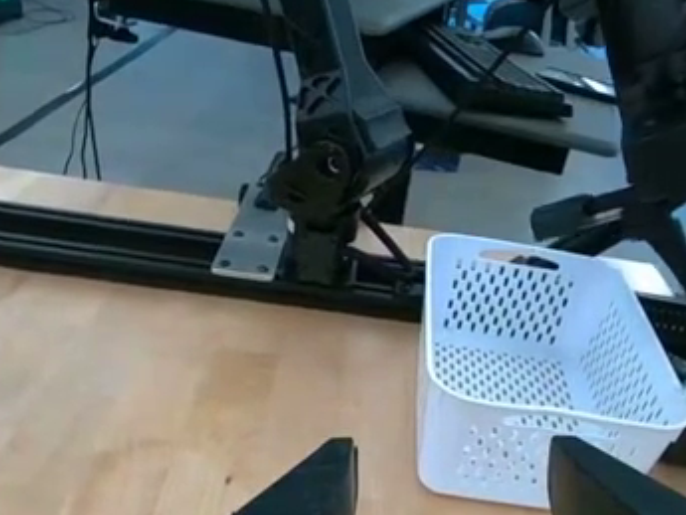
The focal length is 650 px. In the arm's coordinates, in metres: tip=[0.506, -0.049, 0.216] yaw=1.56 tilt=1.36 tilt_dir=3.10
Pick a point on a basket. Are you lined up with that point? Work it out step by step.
Basket: pixel (545, 366)
Going straight down, the gripper lands: below the picture
Gap right in the picture ≈ 0.142 m
Gap up in the picture ≈ 0.340 m
Picture right, in the arm's axes = (cos(yaw), sin(yaw)) = (cos(1.56), sin(1.56)) = (0.011, 1.000)
Picture up, in the arm's axes = (-sin(yaw), cos(yaw)) = (-1.000, 0.011)
Move = gap right × picture right + gap up × picture up = 0.142 × (0.011, 1.000) + 0.340 × (-1.000, 0.011) = (-0.338, 0.146) m
New position = tip + move = (0.506, -0.049) + (-0.338, 0.146) = (0.168, 0.097) m
Length of the move = √((-0.338)² + 0.146²) = 0.368 m
Lined up (within 0.02 m)? 0.368 ≥ 0.02, so no
